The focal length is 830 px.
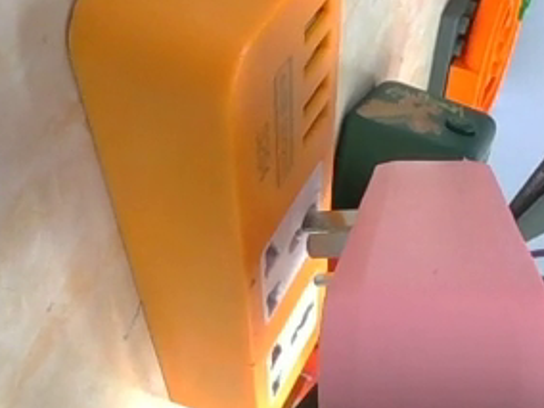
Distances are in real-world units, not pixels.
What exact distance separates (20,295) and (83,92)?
41mm

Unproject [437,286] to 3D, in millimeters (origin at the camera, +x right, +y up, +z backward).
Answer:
(21, -11, -105)

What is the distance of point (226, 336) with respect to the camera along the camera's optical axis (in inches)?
8.49

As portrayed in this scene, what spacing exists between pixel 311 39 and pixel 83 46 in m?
0.045

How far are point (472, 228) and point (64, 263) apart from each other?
92mm

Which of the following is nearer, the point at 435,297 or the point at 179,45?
the point at 435,297

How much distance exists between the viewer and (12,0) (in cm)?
14.1

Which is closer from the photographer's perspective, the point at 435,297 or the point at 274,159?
the point at 435,297

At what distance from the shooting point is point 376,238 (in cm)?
12.3

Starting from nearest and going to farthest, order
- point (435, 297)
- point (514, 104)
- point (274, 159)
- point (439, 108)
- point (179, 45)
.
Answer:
point (435, 297) < point (179, 45) < point (274, 159) < point (439, 108) < point (514, 104)

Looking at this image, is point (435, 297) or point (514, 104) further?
point (514, 104)

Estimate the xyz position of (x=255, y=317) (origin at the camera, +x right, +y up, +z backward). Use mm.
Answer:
(-3, -28, -210)

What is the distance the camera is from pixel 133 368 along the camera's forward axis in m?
0.232

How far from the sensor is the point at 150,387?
24.8 cm

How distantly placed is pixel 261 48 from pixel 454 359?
0.245 ft

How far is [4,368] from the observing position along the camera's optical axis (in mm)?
173

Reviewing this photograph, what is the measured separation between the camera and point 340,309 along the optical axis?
0.344 ft

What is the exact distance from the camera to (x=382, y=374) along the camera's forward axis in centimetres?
10.0

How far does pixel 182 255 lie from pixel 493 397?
0.107m

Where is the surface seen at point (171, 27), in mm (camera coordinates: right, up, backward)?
(-16, 29, -149)

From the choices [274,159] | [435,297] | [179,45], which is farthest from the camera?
[274,159]

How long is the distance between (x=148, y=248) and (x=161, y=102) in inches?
1.98

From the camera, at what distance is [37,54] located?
0.150 meters
